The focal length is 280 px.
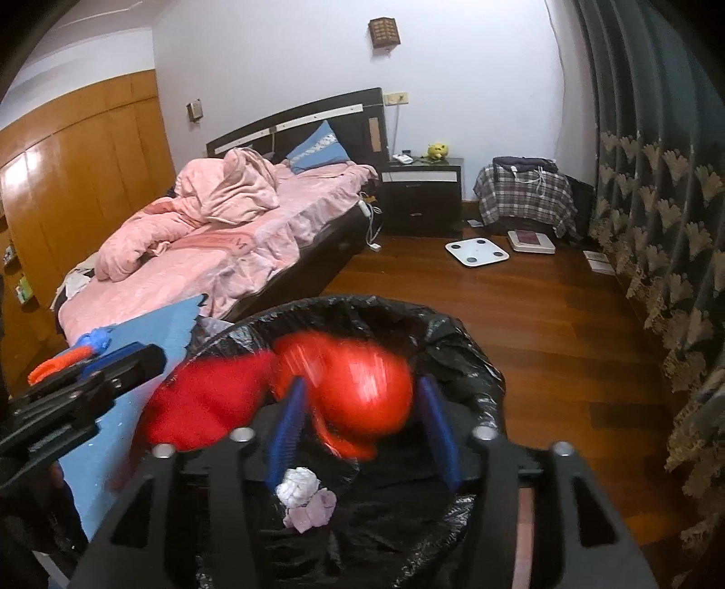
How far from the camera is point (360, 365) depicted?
11.6 centimetres

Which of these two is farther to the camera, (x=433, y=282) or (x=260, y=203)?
(x=433, y=282)

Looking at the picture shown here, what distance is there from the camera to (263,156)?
204.0cm

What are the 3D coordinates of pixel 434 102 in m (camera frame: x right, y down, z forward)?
(0.485, -1.399, 1.450)

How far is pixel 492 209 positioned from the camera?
1497mm

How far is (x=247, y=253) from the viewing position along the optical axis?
92.0 cm

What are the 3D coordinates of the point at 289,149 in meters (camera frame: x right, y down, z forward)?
(-0.607, -1.332, 1.977)

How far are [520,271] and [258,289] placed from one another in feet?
4.011

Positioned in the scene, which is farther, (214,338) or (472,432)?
(214,338)

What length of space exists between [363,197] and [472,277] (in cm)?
81.0

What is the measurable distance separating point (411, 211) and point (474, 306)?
0.815 meters

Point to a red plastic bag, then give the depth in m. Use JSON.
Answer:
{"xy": [363, 390], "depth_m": 0.109}

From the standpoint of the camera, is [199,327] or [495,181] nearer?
[199,327]

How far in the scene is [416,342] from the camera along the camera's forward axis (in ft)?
0.885

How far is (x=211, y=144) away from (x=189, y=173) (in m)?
1.738

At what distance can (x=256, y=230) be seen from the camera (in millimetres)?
967

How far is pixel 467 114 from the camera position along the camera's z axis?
1.417 meters

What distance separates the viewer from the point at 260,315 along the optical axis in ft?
1.127
